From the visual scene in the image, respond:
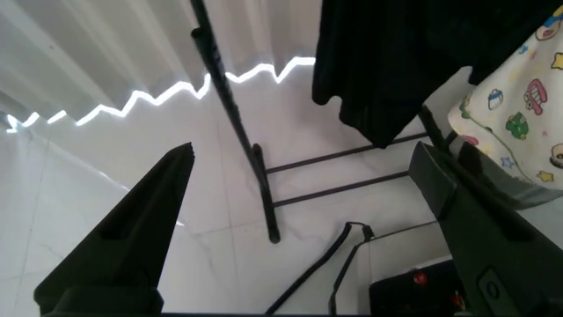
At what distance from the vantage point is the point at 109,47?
1.02 metres

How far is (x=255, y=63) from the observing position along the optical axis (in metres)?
1.36

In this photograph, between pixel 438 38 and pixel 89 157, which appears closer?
pixel 438 38

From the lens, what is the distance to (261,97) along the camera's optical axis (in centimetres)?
130.4

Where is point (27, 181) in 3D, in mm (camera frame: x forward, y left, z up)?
(1147, 1034, -89)

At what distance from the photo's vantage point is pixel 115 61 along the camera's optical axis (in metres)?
1.10

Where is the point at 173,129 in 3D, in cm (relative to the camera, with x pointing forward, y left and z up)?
(123.7, 46.5, 13.1)

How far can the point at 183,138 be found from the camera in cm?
121.3

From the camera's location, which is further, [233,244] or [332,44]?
[233,244]

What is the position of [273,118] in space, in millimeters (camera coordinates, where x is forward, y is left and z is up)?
(1257, 32, 182)

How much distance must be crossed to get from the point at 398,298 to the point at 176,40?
1.15 meters

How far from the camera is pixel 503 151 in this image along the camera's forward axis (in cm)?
51.1

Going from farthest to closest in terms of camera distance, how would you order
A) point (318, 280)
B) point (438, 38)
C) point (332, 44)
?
point (318, 280) > point (332, 44) > point (438, 38)

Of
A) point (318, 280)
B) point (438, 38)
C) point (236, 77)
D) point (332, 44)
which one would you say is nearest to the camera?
point (438, 38)

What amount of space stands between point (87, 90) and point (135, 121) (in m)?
0.23

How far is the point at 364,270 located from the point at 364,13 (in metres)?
0.61

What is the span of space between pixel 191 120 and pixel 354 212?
2.588 ft

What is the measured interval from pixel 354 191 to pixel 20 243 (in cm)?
126.2

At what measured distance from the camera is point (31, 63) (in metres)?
0.97

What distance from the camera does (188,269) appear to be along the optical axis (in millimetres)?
988

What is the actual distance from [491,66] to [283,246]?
800 millimetres

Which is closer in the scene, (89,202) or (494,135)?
(494,135)

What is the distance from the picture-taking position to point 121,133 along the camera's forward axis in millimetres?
1232
